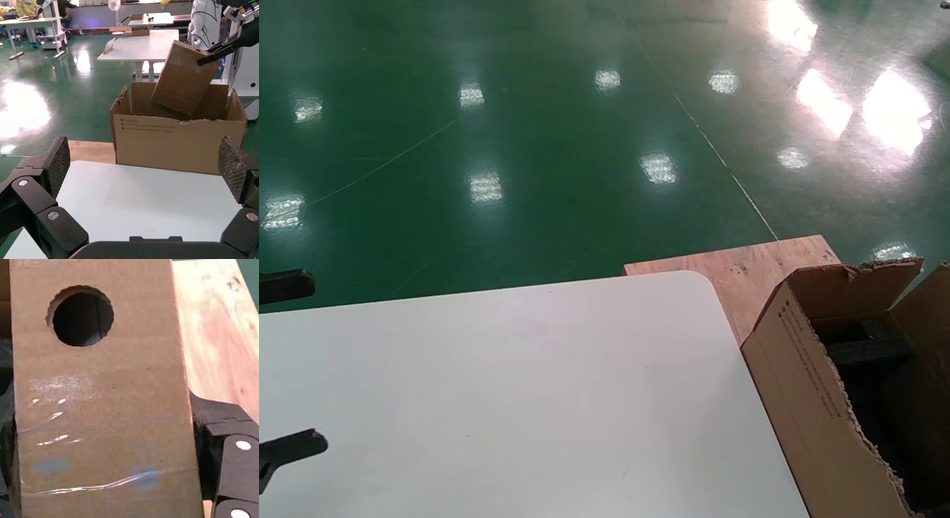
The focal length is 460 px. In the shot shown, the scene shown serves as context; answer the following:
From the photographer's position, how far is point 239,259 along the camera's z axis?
5.383 feet

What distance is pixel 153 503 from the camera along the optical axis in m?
0.124

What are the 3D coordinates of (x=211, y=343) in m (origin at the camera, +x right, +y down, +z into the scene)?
(0.226, -0.127, 1.320)

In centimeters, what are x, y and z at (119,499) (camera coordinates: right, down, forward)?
(-0.3, 3.0, 12.3)

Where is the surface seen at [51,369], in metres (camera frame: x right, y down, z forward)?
(-0.022, -0.005, 0.126)

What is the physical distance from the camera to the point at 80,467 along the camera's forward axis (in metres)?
0.124

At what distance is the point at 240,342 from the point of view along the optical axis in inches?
52.78

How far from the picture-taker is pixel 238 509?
9.6cm

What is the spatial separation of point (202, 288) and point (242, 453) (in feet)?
4.487

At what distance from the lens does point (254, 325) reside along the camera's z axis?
1.385 m

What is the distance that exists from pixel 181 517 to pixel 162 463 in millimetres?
15

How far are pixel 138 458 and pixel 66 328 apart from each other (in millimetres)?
45

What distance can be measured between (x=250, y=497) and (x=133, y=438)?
37 mm

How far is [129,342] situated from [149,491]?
0.135 feet

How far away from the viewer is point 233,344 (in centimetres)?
133.3

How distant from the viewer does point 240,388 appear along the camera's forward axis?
125.6cm

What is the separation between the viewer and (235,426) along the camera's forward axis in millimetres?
129
